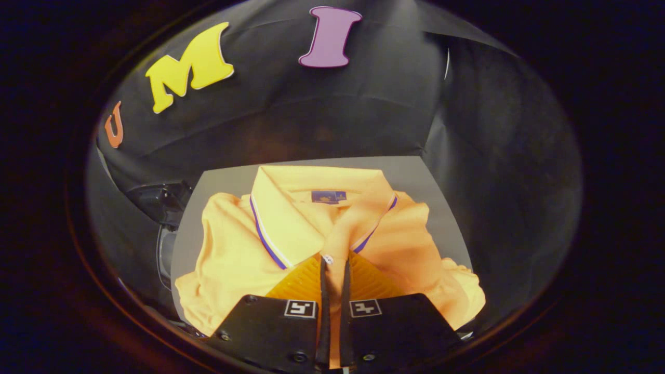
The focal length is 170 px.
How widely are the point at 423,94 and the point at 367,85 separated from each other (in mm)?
189

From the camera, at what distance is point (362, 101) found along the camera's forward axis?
45.7 cm

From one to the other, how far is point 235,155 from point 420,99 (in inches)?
27.08

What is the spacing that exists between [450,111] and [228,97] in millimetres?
682

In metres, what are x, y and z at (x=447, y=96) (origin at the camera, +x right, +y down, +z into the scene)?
(0.345, -0.336, 0.355)

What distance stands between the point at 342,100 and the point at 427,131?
333 mm

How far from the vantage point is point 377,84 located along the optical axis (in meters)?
0.404

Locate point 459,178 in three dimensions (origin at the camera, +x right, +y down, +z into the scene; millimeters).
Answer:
(401, -40, 441)

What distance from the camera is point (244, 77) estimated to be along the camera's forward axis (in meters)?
0.305

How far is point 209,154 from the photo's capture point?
48.6 centimetres

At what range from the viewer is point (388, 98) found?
0.441 metres

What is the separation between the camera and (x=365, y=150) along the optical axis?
1.989 ft

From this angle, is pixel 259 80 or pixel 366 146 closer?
pixel 259 80

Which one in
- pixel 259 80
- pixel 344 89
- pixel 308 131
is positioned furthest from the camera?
pixel 308 131

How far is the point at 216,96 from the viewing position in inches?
12.58

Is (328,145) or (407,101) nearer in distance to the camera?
(407,101)

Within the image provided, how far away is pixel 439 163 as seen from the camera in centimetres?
50.9

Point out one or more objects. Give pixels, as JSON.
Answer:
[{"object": "small grey desk", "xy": [410, 176]}]
